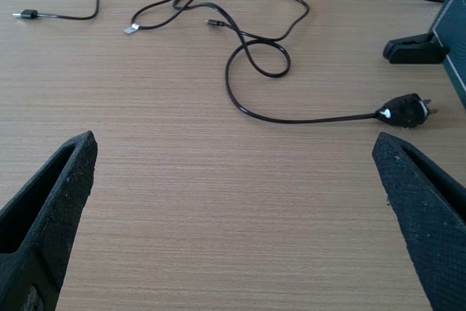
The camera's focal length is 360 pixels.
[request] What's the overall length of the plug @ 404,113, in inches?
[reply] Roughly 1.9 inches.
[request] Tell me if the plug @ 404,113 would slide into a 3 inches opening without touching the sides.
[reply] Yes.
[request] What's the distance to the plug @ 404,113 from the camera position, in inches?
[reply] Roughly 13.2 inches.
